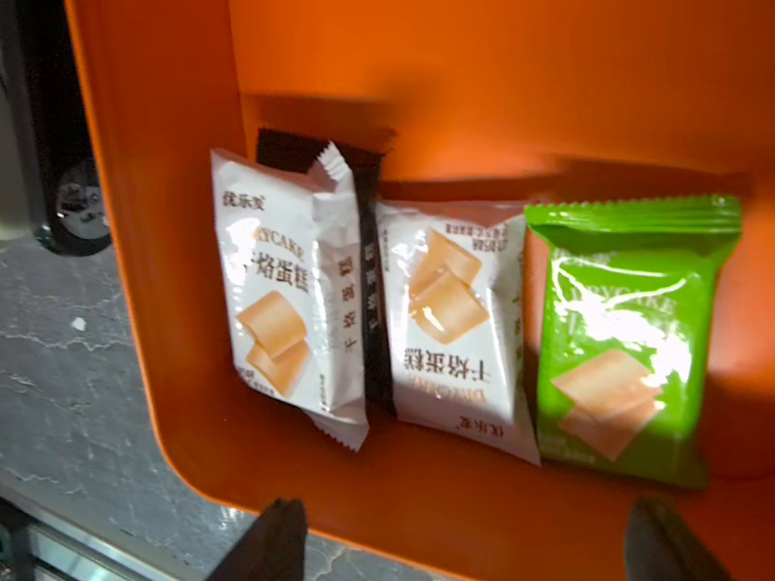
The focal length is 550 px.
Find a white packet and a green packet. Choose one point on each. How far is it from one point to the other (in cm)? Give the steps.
White packet: pixel (284, 214), depth: about 15.9 cm
Green packet: pixel (641, 255), depth: about 14.5 cm
Difference in the image plane: about 9.8 cm
Depth difference = 15.9 - 14.5 = 1.4 cm
Straight-line distance = sqrt(difference in the image plane^2 + depth difference^2) = sqrt(9.8^2 + 1.4^2) = 9.9 cm
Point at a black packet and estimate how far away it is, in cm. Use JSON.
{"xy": [284, 153], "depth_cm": 18.6}
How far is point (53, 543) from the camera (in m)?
0.317
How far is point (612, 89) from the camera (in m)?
0.151
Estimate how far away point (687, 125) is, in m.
0.147
